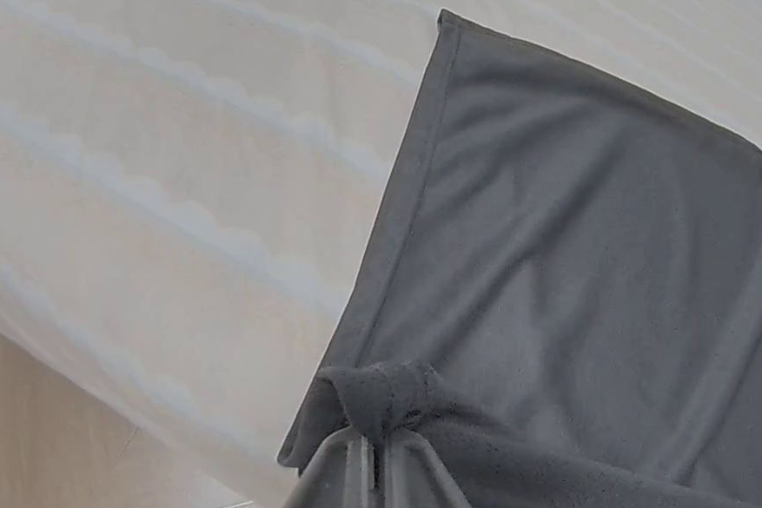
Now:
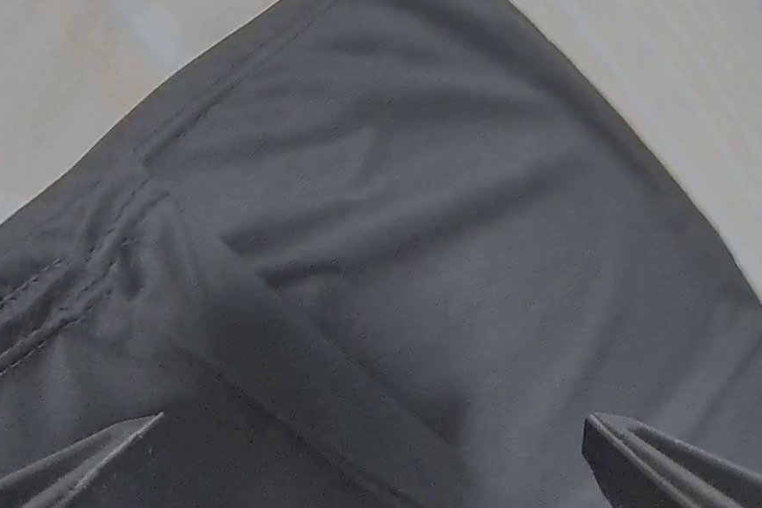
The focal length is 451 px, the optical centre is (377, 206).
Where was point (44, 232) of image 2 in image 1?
[376, 293]
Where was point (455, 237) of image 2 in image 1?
[583, 208]
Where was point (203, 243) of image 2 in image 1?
[463, 264]
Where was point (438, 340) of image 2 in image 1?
[603, 270]
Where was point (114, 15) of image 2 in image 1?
[333, 155]
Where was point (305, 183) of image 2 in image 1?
[494, 211]
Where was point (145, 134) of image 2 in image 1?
[398, 217]
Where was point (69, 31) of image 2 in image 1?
[313, 175]
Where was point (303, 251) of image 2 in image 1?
[514, 247]
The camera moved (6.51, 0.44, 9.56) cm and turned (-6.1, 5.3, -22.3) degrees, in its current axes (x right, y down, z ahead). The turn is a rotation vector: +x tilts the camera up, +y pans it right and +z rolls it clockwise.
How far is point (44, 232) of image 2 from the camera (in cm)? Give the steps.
Match in image 1: (376, 293)
Lens distortion: too large to triangulate
Depth by eye ≈ 11.1 cm
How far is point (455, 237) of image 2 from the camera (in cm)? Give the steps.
Match in image 1: (583, 208)
Lens distortion: too large to triangulate
Depth by eye ≈ 16.9 cm
